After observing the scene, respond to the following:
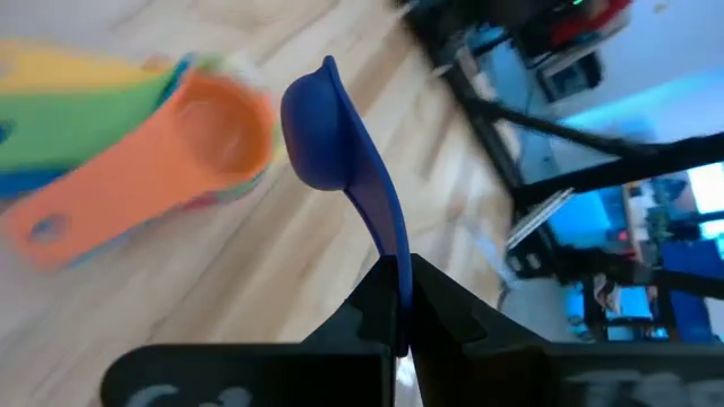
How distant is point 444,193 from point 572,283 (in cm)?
52.0

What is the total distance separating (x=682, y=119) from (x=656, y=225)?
1086mm

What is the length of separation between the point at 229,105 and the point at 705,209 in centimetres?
455.6

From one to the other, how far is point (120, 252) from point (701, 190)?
4652mm

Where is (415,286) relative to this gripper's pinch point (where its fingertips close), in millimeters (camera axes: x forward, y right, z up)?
(-24, 2, 1)

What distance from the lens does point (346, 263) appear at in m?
0.354

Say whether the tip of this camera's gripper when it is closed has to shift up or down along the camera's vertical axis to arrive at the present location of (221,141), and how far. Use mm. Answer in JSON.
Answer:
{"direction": "up", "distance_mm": 57}

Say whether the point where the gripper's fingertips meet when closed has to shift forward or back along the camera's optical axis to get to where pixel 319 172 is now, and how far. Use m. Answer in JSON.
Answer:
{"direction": "forward", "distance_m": 0.035}

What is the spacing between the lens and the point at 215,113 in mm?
214

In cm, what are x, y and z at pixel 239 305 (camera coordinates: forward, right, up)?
(26.3, -9.1, -7.1)

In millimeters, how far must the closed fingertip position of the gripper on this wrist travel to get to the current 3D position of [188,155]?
134

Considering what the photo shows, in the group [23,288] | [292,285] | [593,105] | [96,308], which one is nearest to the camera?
[23,288]

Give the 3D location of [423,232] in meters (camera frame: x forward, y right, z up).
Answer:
(0.470, 0.074, -0.032)

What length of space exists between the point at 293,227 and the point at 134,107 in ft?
0.539

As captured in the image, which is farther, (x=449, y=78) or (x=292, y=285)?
(x=449, y=78)

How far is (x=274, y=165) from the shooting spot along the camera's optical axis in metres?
0.315

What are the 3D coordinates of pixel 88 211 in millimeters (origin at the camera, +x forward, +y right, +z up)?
(157, -120, -2)

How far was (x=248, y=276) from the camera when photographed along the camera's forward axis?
0.898 ft

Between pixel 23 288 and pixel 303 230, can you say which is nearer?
pixel 23 288

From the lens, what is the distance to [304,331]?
0.300 m

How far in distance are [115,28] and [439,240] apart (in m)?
0.402

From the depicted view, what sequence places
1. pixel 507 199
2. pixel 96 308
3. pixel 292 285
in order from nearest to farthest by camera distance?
pixel 96 308 → pixel 292 285 → pixel 507 199

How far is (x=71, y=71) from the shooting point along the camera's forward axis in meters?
0.165

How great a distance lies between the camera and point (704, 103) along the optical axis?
3428mm

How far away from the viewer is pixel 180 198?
181 millimetres

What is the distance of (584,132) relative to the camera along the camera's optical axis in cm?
62.4

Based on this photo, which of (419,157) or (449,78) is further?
(449,78)
